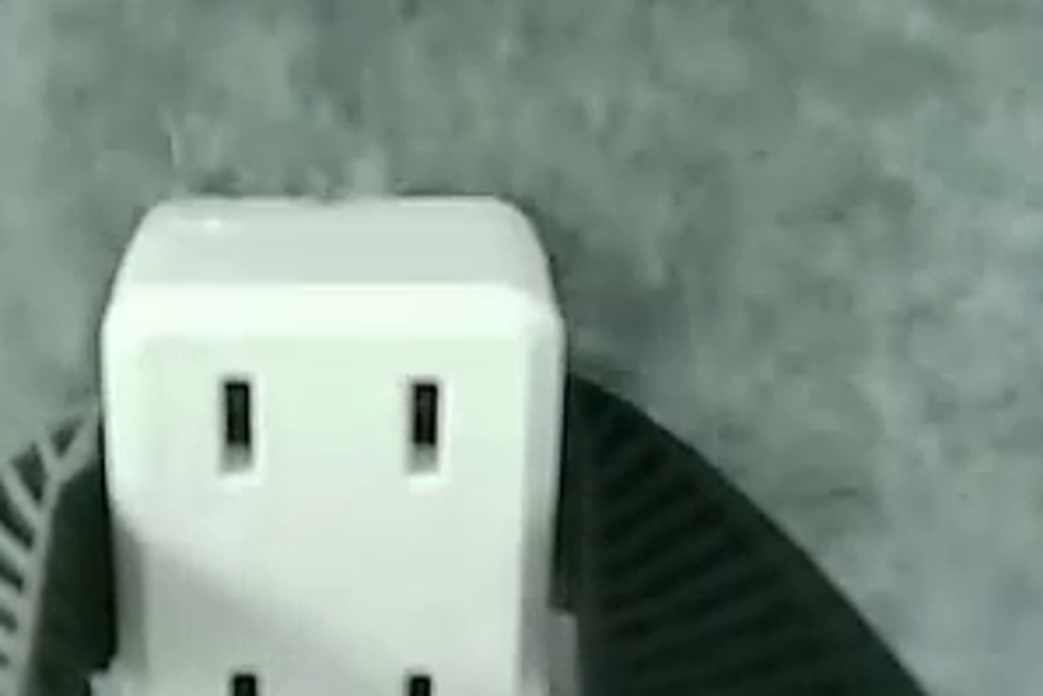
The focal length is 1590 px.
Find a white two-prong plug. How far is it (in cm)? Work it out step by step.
Location: (334, 375)
Opposite edges: (117, 564), (547, 564)
Apparent span = 547 - 117 = 430 px
Real span ≈ 2.6 cm
Depth = focal length × real span / apparent span = 1590 × 2.6 / 430 = 9.6 cm
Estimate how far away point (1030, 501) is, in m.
0.114
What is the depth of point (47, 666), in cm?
9.1
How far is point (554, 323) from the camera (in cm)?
9.2
